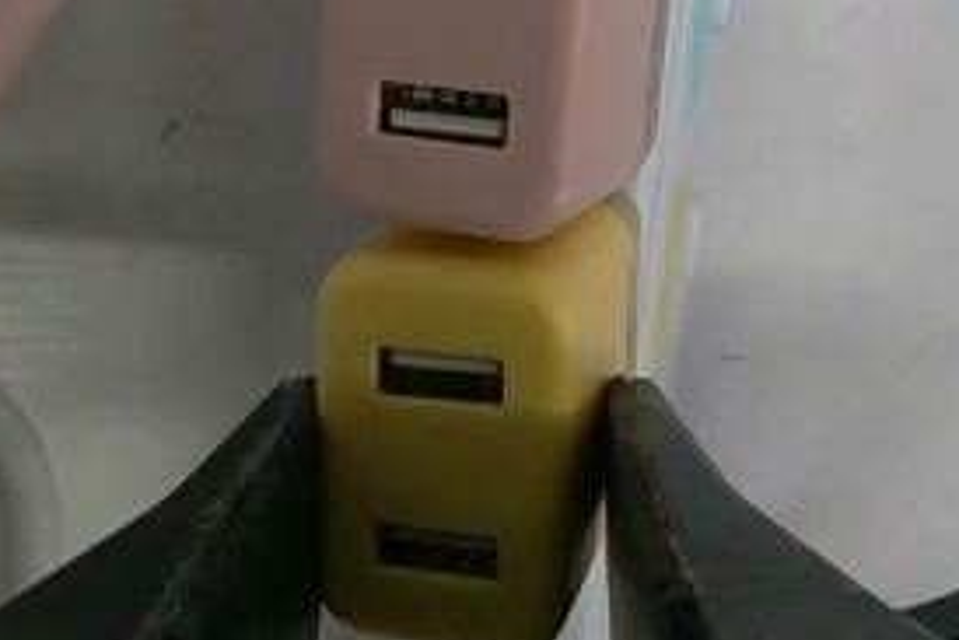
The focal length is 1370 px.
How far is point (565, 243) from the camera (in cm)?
13.6
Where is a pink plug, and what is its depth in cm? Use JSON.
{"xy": [491, 5], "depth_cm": 12.3}
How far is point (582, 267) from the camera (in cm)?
13.2
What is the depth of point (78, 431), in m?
0.193
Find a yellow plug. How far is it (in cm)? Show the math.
Position in the image: (449, 375)
Opposite edges: (323, 431), (593, 431)
Span in pixels = 593 - 323 = 270 px
Physical span ~ 2.6 cm
Distance from the camera = focal length * physical span / span in pixels = 1370 * 2.6 / 270 = 13.2 cm
